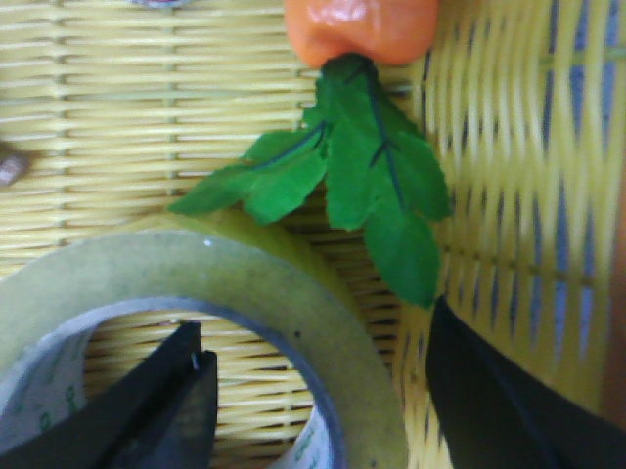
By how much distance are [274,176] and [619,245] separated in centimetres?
7.6

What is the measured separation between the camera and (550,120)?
105 millimetres

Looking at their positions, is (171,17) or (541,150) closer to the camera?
(541,150)

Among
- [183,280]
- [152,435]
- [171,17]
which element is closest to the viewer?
[152,435]

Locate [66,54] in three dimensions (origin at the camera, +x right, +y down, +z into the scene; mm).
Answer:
(-75, -52, 149)

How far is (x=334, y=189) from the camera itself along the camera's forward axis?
111mm

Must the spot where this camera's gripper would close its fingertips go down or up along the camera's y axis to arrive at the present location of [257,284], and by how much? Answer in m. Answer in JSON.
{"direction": "up", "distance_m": 0.018}

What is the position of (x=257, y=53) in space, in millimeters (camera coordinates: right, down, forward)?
(-16, -53, 150)

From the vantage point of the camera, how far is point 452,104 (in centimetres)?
13.2

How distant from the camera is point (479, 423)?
0.283 ft

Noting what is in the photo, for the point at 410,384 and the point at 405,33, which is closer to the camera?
the point at 405,33

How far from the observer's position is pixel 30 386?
118 millimetres

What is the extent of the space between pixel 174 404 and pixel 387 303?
89 millimetres

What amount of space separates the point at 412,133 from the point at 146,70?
8.4 centimetres

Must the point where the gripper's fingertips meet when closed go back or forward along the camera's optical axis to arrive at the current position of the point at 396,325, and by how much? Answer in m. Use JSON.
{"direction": "forward", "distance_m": 0.046}

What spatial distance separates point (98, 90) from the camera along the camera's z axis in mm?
151

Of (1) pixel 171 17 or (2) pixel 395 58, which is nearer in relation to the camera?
(2) pixel 395 58

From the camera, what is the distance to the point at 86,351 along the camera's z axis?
0.518ft

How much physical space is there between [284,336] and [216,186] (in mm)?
47

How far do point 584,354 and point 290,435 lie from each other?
0.331ft

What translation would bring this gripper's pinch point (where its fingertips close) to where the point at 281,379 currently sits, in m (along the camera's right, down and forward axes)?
(-0.013, 0.021, 0.046)

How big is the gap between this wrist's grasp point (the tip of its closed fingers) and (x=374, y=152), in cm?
5.1

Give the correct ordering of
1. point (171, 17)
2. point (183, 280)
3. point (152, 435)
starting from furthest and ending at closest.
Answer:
1. point (171, 17)
2. point (183, 280)
3. point (152, 435)

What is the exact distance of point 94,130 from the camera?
0.15 meters

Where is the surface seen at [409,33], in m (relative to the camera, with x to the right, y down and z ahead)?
(0.024, -0.046, 0.116)

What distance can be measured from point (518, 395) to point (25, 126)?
0.15 m

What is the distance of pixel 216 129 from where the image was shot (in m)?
0.15
